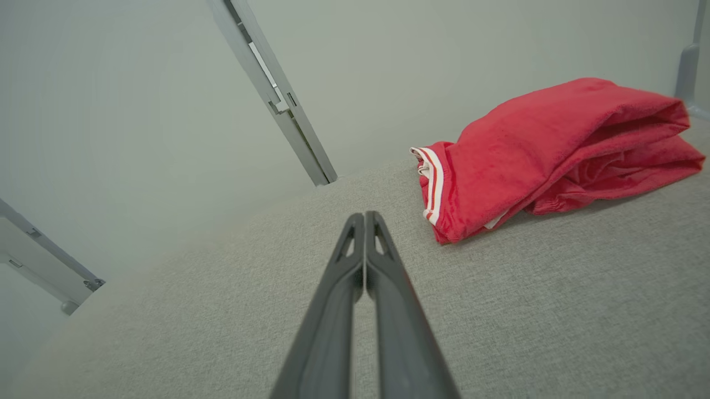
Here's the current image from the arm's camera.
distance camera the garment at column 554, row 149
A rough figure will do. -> I'd say 212 millimetres.
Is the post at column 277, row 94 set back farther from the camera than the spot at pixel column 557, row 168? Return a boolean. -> True
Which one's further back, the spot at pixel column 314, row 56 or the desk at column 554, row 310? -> the spot at pixel column 314, row 56
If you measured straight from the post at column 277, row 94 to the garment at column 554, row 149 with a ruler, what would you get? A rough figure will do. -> Close to 642 millimetres.
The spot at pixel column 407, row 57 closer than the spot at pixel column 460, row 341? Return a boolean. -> False
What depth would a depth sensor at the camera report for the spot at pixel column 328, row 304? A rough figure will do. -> I'd estimate 68 millimetres.
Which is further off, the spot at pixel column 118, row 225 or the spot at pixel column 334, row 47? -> It would be the spot at pixel column 118, row 225.
